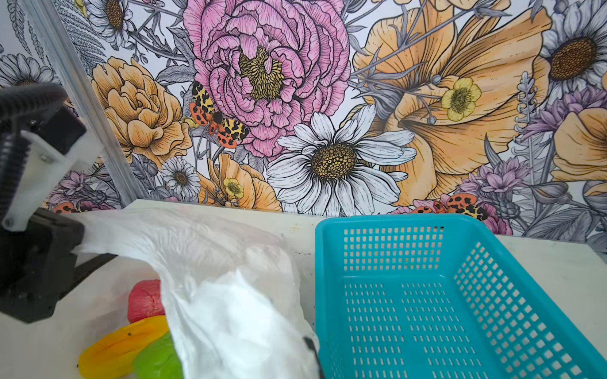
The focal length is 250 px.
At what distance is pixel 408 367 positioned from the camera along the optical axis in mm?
313

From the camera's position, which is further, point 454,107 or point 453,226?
point 454,107

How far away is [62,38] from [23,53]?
0.080 metres

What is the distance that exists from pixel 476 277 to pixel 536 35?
349 millimetres

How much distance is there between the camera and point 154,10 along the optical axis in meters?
0.511

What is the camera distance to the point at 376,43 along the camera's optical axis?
446mm

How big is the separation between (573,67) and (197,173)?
0.772 meters

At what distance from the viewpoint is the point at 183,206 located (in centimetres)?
68.2

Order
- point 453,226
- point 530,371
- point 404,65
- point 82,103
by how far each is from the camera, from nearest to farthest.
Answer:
point 530,371 < point 453,226 < point 404,65 < point 82,103

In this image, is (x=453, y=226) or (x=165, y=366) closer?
(x=165, y=366)

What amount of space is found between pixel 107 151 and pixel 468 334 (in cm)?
89.9

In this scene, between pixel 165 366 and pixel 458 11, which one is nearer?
pixel 165 366

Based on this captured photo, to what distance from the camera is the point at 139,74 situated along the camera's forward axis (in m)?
0.583

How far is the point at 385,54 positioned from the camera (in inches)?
17.71

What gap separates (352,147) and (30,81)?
2.316 ft

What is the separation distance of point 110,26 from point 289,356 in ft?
2.387

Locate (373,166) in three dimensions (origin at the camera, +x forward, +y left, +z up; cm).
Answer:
(54.8, -15.4, 4.5)

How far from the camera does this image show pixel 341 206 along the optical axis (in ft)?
2.013

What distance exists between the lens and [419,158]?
0.515 meters

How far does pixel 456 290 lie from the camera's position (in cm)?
40.1

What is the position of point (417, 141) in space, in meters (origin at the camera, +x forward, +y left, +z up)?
(0.502, -0.227, 0.087)

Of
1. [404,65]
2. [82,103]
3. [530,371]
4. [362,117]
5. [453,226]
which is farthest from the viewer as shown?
[82,103]

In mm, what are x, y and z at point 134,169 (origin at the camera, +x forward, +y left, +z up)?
(729, 504, 55)
